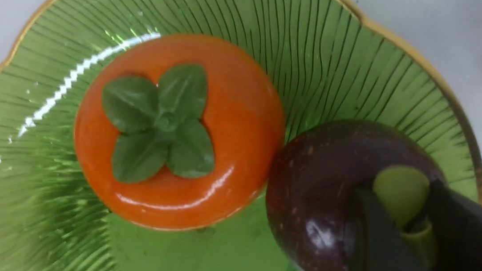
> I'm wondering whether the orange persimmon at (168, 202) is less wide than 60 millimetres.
nope
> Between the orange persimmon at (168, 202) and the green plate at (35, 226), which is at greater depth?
The green plate lies farther out.
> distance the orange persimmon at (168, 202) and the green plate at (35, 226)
My estimate is 11.6 centimetres.
